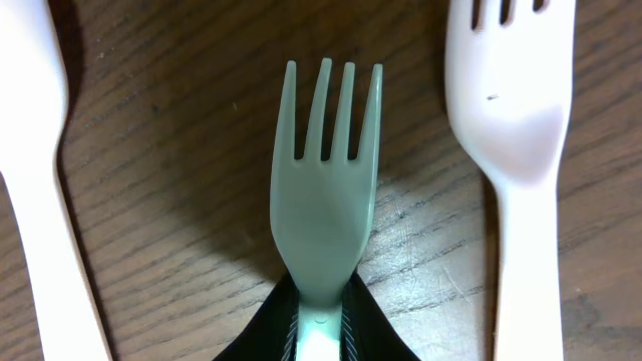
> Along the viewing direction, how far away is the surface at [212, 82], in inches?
About 2.9 in
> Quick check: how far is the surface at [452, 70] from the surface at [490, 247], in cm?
About 5.0 cm
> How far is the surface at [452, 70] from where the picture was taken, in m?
About 0.069 m
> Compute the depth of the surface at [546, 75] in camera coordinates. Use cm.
About 6.7 cm
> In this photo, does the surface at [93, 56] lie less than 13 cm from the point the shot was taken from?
Yes
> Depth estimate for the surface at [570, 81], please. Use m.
About 0.069 m
